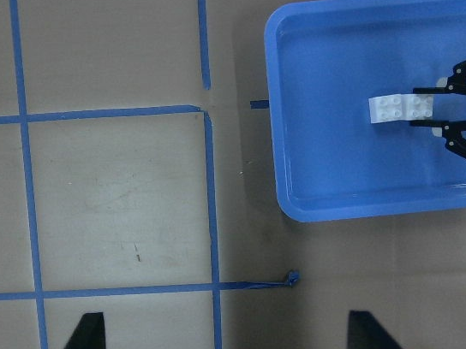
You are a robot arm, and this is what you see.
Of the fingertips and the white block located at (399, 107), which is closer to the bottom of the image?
the fingertips

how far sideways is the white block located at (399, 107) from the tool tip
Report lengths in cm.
23.7 cm right

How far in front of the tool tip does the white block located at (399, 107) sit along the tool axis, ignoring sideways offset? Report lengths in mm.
340 mm

